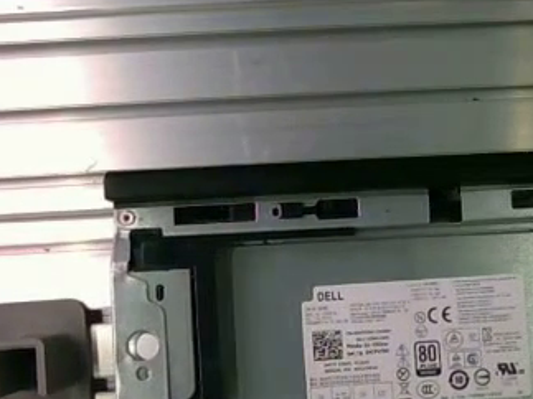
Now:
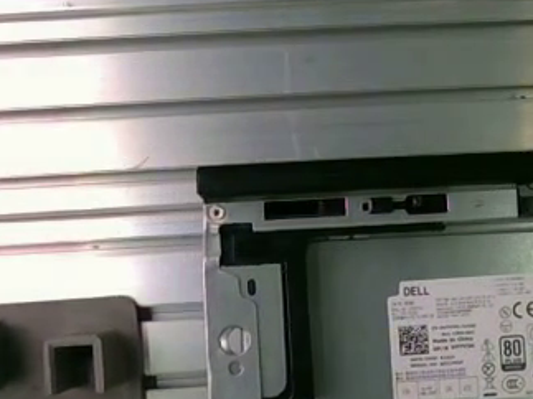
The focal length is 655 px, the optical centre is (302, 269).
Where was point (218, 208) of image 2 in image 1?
[128, 213]
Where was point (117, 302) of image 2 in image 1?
[65, 305]
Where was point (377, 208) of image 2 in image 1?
[287, 213]
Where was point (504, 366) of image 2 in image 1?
[418, 372]
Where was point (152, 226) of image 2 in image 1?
[102, 229]
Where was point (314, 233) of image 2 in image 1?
[225, 238]
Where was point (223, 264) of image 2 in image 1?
[132, 269]
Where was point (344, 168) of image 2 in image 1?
[254, 173]
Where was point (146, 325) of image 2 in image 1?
[95, 328]
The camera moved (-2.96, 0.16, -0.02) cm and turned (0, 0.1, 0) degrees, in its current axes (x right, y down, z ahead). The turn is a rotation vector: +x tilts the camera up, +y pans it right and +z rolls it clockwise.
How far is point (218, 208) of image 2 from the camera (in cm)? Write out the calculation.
In image 1: (128, 213)
Lens distortion: small
Without the rotation = (128, 213) rotated by (0, -0.1, 0) degrees = (127, 213)
Disparity in x = 127 - 218 = -91 px
Pixels from centre = 127 - 302 = -175 px
Depth = (focal length × move right - pixels from centre × move ahead) / disparity = (655 × (-2.96) - (-175) × (-0.02)) / (-91) = (-1938.8 - 3.5) / (-91) = -1942.3 / (-91) = 21.3 cm
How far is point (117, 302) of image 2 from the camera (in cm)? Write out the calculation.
In image 1: (65, 305)
Lens distortion: small
Without the rotation = (65, 305) rotated by (0, -0.1, 0) degrees = (64, 305)
Disparity in x = 64 - 117 = -53 px
Pixels from centre = 64 - 302 = -238 px
Depth = (focal length × move right - pixels from centre × move ahead) / disparity = (655 × (-2.96) - (-238) × (-0.02)) / (-53) = (-1938.8 - 4.76) / (-53) = -1943.56 / (-53) = 36.7 cm
